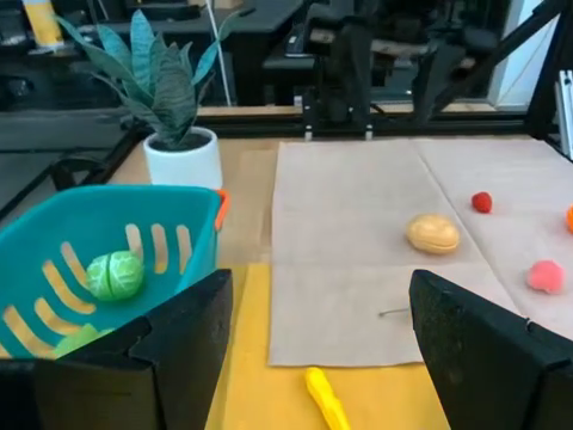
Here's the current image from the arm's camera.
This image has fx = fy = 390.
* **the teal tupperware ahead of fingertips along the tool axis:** 15.0 cm
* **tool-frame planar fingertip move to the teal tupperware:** left by 22.5 cm / down by 10.9 cm
